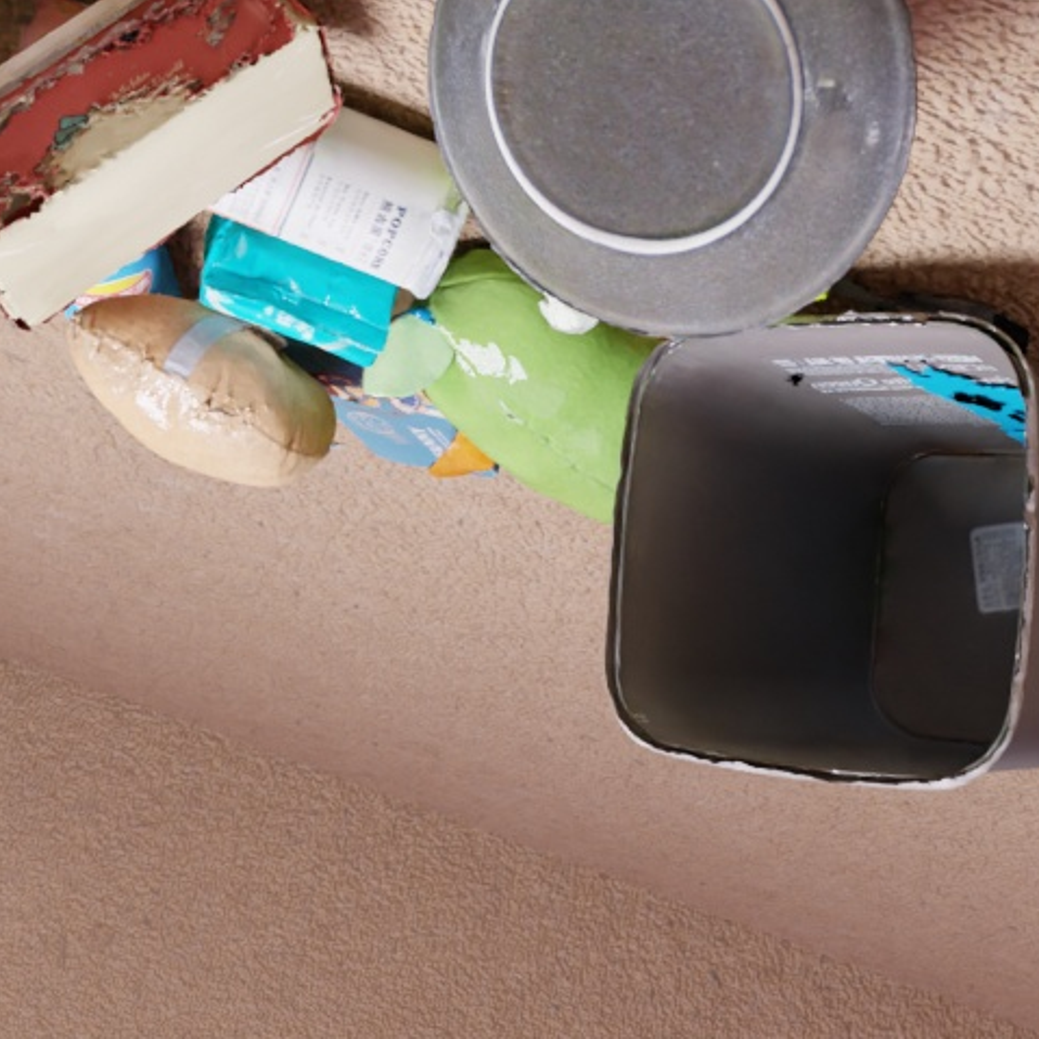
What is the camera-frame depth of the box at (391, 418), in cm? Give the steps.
Edge pixels: (285, 344), (497, 468)
Real size across the view ≈ 14.0 cm
Apparent size = √((497 − 285)² + (468 − 344)²) = 246 px
Focal length ≈ 1990 px
Depth = focal length × real size ÷ apparent size = 1990 × 14.0 ÷ 246 = 113.3 cm
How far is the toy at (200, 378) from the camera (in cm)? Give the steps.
Edge pixels: (66, 329), (328, 449)
Real size across the view ≈ 15.2 cm
Apparent size = √((328 − 66)² + (449 − 329)²) = 288 px
Depth = focal length × real size ÷ apparent size = 1990 × 15.2 ÷ 288 = 105.0 cm
